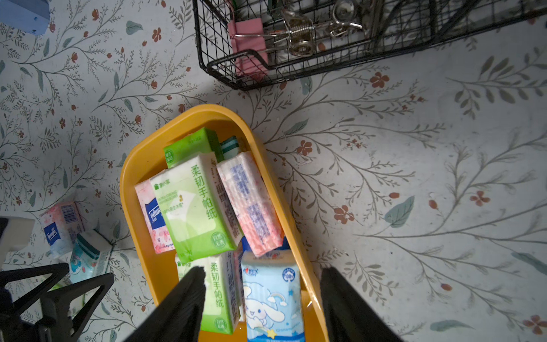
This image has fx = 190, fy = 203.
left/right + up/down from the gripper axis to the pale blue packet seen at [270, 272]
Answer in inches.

Go 0.2in to the right and 2.4in down.

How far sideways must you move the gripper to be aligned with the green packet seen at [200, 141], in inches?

Probably 2.5in to the left.

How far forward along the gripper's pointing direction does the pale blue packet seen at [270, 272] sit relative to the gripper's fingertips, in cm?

Estimated 4.8cm.

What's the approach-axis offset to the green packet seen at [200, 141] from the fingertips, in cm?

11.4cm more.

